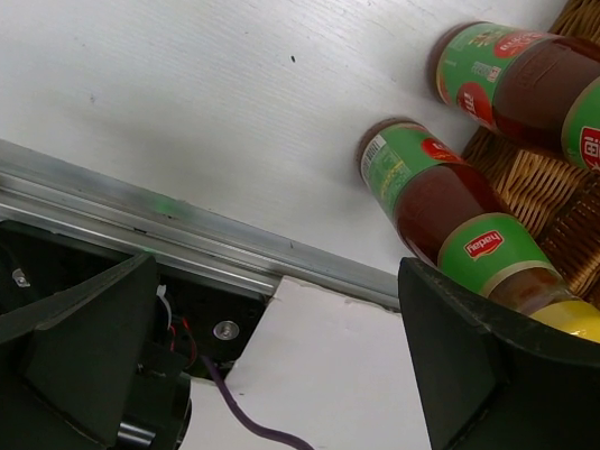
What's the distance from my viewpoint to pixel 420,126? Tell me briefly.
In camera coordinates, pixel 420,126 has a depth of 11.1 in.
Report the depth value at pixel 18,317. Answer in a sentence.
The distance from the camera to pixel 18,317 comes out to 3.6 in.
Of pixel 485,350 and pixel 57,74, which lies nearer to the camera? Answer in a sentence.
The nearer to the camera, of pixel 485,350 and pixel 57,74, is pixel 485,350.
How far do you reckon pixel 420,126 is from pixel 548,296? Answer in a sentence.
Measured point to point, pixel 420,126 and pixel 548,296 are 6.3 in apart.
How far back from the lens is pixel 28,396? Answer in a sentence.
From the viewpoint of this photo, pixel 28,396 is 3.2 in away.
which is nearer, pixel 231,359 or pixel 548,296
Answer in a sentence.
Measured from the camera, the closer of pixel 231,359 and pixel 548,296 is pixel 548,296.
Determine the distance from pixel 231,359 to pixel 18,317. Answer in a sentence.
The actual distance between pixel 231,359 and pixel 18,317 is close to 11.8 in.
